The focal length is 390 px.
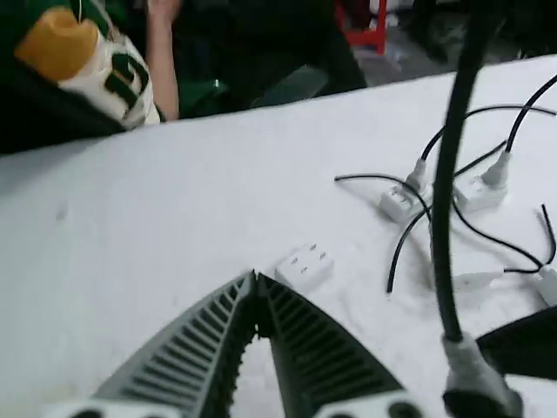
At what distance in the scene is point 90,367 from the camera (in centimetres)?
28.1

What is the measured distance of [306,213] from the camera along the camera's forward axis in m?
0.348

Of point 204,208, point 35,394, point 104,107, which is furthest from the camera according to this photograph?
point 104,107

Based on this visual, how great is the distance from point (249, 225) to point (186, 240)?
5.5cm

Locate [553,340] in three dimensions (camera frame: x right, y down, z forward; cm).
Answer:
(8.7, 4.1, 12.1)

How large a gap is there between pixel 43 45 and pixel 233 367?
36.9cm

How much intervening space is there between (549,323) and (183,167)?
316 millimetres

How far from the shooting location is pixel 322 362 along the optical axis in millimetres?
88

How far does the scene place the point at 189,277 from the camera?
1.038ft

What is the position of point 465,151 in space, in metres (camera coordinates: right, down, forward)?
(0.191, -0.051, 0.388)

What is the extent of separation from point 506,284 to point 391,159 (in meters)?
0.145

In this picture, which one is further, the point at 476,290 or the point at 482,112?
the point at 482,112

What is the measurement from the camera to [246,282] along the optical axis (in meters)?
0.118

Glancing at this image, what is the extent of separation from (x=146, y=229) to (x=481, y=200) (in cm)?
29.5

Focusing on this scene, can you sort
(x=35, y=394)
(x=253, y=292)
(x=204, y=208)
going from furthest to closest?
(x=204, y=208), (x=35, y=394), (x=253, y=292)

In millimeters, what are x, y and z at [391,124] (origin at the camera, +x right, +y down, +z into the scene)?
(125, -82, 410)

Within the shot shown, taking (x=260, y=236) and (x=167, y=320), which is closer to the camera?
(x=167, y=320)

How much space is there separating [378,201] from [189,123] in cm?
20.8

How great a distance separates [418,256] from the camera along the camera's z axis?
324 millimetres

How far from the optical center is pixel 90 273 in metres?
0.320

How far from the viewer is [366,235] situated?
0.335 meters

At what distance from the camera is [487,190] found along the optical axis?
357 mm

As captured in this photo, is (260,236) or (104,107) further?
(104,107)
